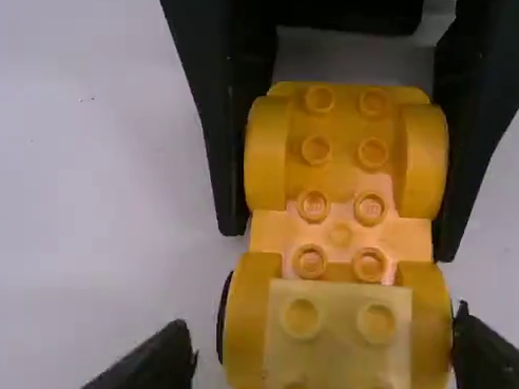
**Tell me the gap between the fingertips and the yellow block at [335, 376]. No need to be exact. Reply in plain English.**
From the end effector fingertips to the yellow block at [335, 376] it is 0.01 m.

